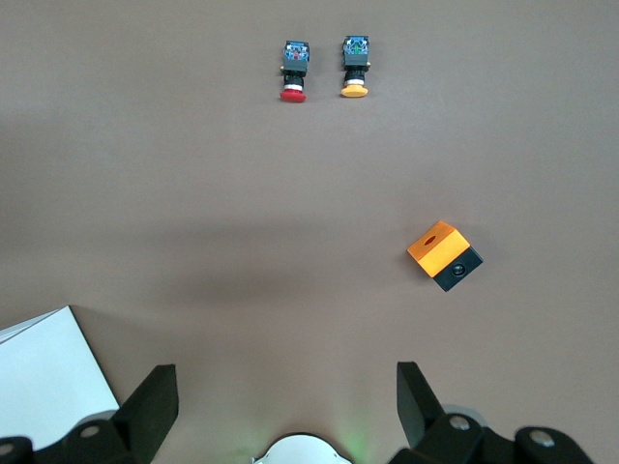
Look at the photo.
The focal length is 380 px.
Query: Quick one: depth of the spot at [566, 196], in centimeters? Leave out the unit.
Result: 58.2
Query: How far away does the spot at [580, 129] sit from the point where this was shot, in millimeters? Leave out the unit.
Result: 561
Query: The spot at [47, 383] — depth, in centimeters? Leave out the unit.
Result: 55.1
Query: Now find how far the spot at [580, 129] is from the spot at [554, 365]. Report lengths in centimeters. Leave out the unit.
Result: 39.6
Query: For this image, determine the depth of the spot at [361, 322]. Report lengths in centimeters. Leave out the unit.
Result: 63.8
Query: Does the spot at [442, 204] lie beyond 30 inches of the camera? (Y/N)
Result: N
